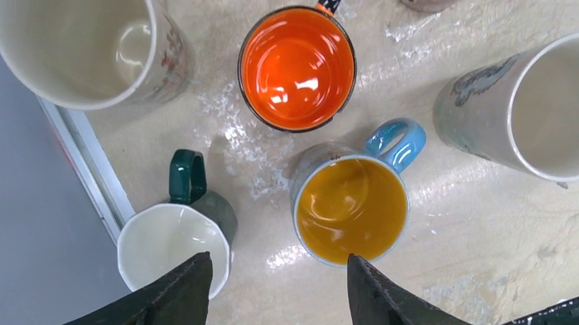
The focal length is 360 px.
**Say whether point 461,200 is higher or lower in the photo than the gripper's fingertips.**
higher

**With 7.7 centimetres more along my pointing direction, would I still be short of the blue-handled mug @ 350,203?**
yes

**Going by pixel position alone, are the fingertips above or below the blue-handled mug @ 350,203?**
below

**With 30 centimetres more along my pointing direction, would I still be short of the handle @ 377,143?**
no

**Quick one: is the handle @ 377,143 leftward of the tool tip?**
no

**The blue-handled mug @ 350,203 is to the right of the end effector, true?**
yes

